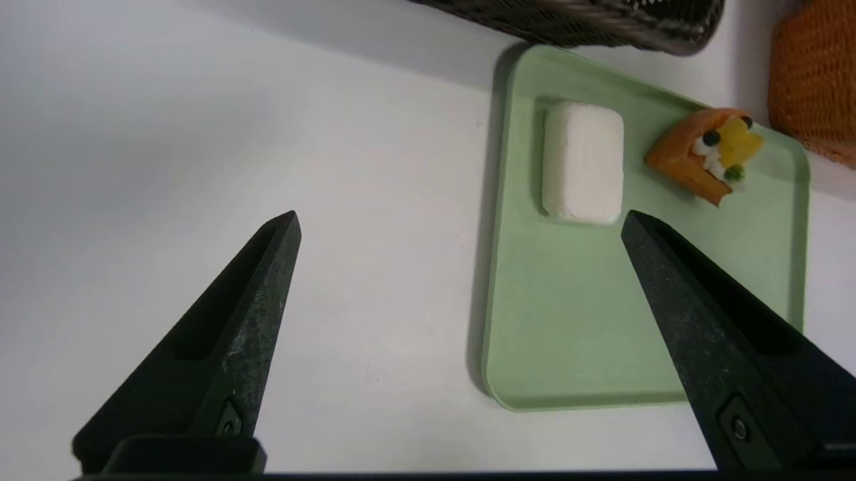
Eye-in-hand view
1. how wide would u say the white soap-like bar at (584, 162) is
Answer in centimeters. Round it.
6 cm
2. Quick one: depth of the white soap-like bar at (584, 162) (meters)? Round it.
0.31 m
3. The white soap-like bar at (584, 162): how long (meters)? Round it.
0.09 m
